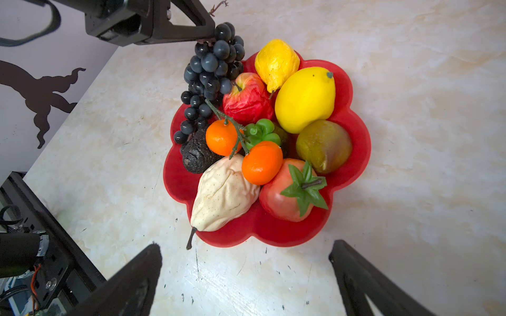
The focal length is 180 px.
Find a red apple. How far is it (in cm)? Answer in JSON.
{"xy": [246, 103], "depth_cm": 22.8}
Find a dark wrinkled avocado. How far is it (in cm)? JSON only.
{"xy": [199, 157], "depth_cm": 21.5}
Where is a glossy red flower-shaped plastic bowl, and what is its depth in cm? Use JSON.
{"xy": [278, 233], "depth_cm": 17.6}
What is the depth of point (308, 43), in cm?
31.0
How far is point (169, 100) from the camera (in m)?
0.377
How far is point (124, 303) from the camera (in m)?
0.070
